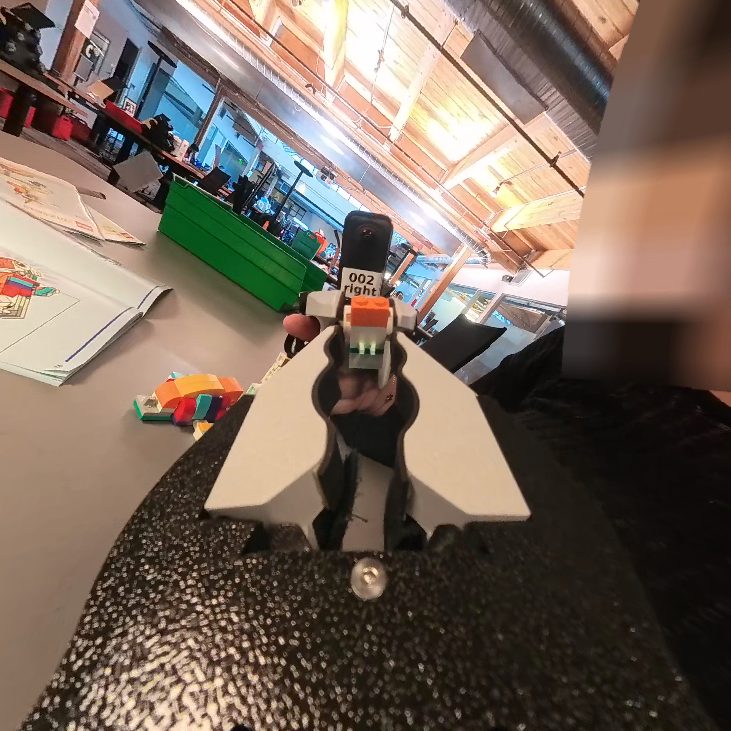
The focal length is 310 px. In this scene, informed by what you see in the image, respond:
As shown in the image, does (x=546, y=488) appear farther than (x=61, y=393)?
No

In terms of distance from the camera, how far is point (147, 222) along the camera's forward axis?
1.865 ft

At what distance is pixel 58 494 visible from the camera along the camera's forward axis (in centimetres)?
12.8

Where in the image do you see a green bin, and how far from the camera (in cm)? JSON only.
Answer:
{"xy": [229, 245], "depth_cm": 55.1}

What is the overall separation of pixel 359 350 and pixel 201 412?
4.99 inches

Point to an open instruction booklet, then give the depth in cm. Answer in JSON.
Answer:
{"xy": [59, 316], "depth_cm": 20.4}

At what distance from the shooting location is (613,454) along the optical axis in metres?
0.22

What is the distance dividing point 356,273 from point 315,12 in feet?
20.02

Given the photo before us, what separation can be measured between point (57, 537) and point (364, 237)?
27.0 cm

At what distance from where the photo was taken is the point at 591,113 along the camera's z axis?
204.8 centimetres

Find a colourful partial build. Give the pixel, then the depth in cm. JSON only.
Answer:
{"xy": [190, 397], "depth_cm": 19.5}

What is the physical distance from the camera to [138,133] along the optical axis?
346.8 centimetres

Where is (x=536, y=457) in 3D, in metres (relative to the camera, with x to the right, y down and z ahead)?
(0.042, 0.022, 0.075)

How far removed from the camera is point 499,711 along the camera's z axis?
3.8 cm

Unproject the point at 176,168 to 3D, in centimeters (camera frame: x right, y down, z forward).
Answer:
(-238.6, -248.7, 386.4)

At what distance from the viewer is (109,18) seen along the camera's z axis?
4.54 meters

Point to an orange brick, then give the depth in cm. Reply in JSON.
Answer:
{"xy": [369, 310], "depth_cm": 12.7}

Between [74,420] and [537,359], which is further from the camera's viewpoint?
[537,359]

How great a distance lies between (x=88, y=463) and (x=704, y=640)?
0.29 meters

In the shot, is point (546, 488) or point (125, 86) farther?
point (125, 86)

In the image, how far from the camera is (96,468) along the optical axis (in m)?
0.15
